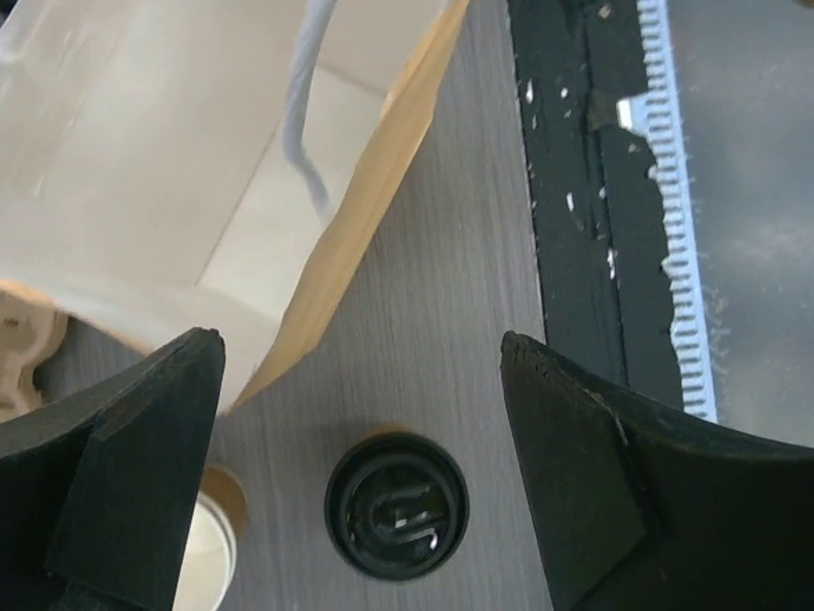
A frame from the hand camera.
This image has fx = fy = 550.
Input: Left or right: which way must the jaws travel to line up with the lidless paper cup seen at [403, 507]? Reply in plain English.
Output: right
Input: Would moving the gripper 5.1 centimetres in its pointing direction leave it still before the lidless paper cup seen at [403, 507]? (yes/no)
Output: No
